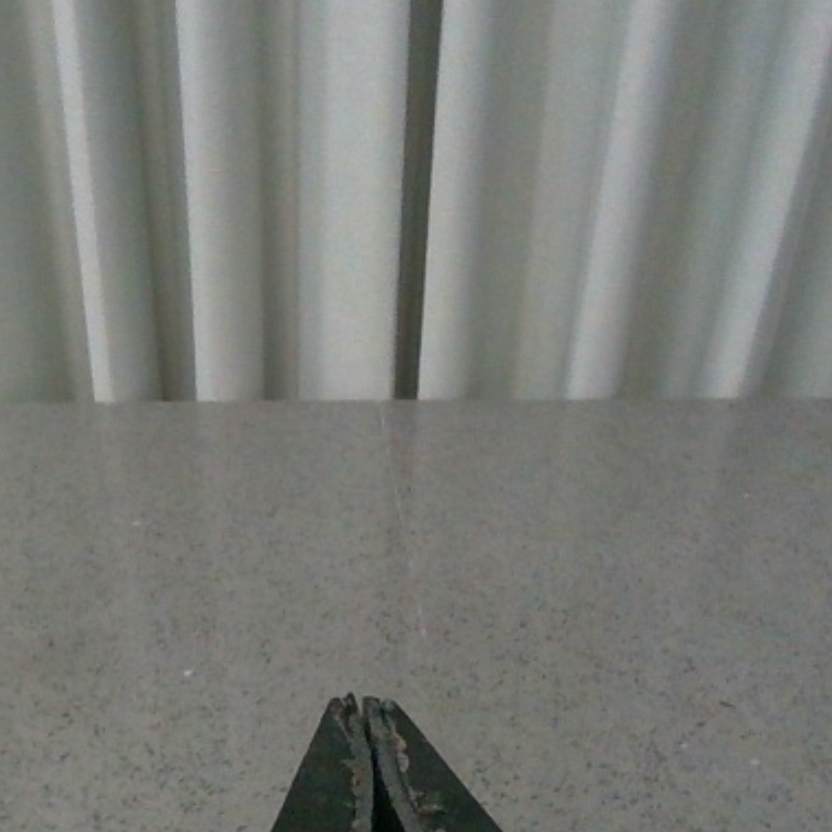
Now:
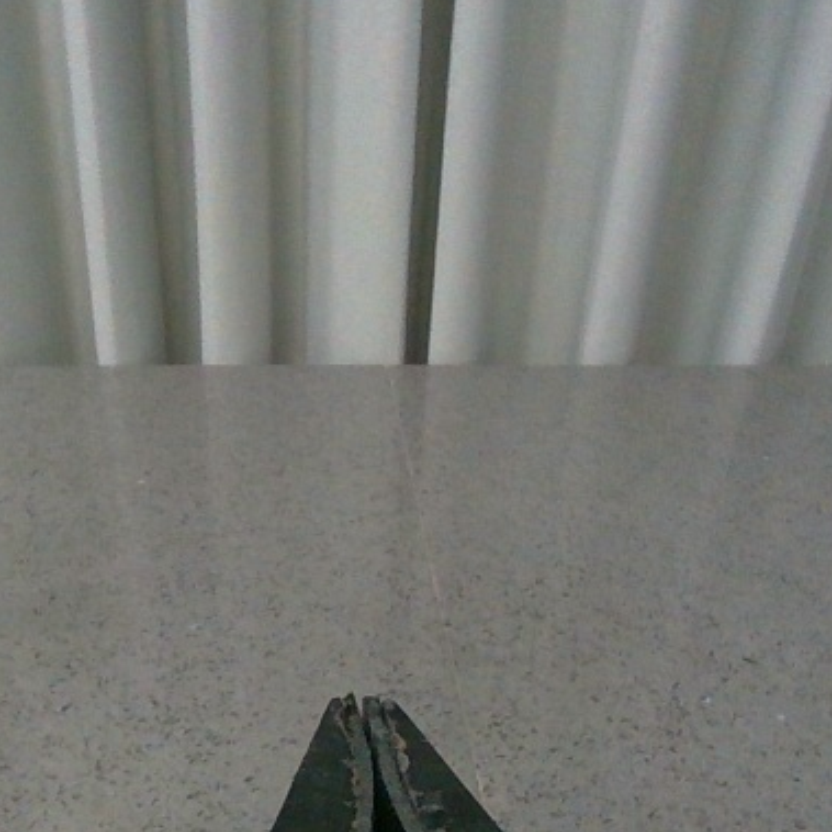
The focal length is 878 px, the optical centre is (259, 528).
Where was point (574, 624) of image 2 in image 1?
[556, 668]
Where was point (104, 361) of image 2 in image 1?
[100, 397]
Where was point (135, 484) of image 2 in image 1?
[130, 525]
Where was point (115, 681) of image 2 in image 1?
[111, 729]
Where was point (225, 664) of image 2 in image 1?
[218, 711]
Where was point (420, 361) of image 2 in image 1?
[410, 394]
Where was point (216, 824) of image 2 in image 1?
out of view
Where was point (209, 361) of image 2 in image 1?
[203, 396]
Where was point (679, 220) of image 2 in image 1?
[661, 258]
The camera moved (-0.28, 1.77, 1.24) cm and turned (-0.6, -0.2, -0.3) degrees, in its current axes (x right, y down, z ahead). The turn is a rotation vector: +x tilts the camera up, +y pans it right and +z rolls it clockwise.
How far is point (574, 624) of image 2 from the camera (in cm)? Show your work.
Same point in image 1: (556, 668)
Lens distortion: small
Corrected for the turn = (556, 668) rotated by (0.6, 0.2, 0.3) degrees = (558, 660)
Shift in y = 660 - 624 = 36 px
Pixels from centre = 660 - 528 = 132 px
Depth = (focal length * move down - pixels from centre * move ahead) / shift = (878 * 1.77 - 132 * 1.24) / 36 = (1554.06 - 163.68) / 36 = 1390.38 / 36 = 38.6 cm
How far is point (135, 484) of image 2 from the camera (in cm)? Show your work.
Same point in image 1: (130, 525)
Lens distortion: small
Corrected for the turn = (130, 525) rotated by (0.6, 0.2, 0.3) degrees = (133, 515)
Shift in y = 515 - 484 = 31 px
Pixels from centre = 515 - 528 = -13 px
Depth = (focal length * move down - pixels from centre * move ahead) / shift = (878 * 1.77 - (-13) * 1.24) / 31 = (1554.06 - (-16.12)) / 31 = 1570.18 / 31 = 50.7 cm
